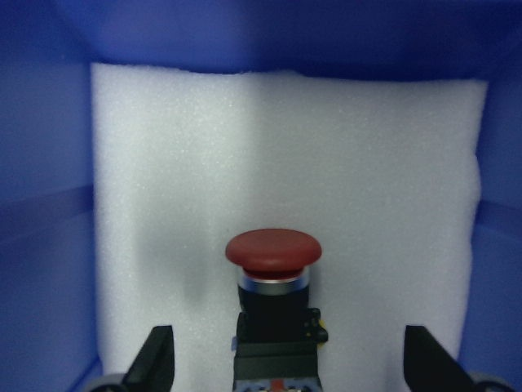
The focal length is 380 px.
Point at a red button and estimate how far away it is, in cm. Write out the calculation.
Location: (271, 253)
Edges: (226, 253), (320, 253)
Apparent size = 320 − 226 = 94 px
Real size ≈ 4.2 cm
Distance from the camera = focal length × real size ÷ apparent size = 380 × 4.2 ÷ 94 = 17.0 cm
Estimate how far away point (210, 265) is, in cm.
18.6
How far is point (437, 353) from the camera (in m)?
0.122
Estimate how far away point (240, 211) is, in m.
0.178
